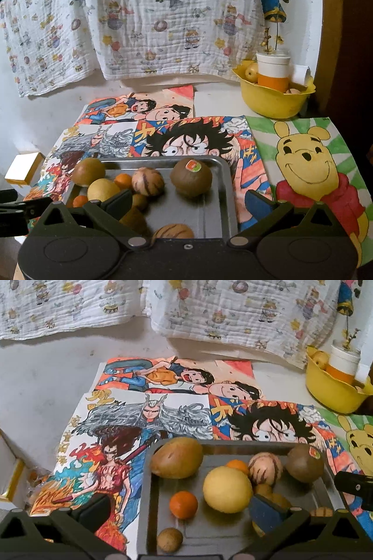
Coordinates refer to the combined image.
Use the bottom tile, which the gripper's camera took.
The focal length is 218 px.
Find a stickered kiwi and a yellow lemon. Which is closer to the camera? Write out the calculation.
Stickered kiwi: pixel (304, 463), depth ≈ 28.1 cm
Yellow lemon: pixel (227, 489), depth ≈ 24.4 cm
Compare the depths: 24.4 < 28.1
Closer: yellow lemon
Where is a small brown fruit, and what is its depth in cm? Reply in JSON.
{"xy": [169, 539], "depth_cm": 21.6}
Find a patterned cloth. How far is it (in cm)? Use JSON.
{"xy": [148, 284], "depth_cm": 37.0}
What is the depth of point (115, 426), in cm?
35.0
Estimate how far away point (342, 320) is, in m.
0.400
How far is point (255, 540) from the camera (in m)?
0.238
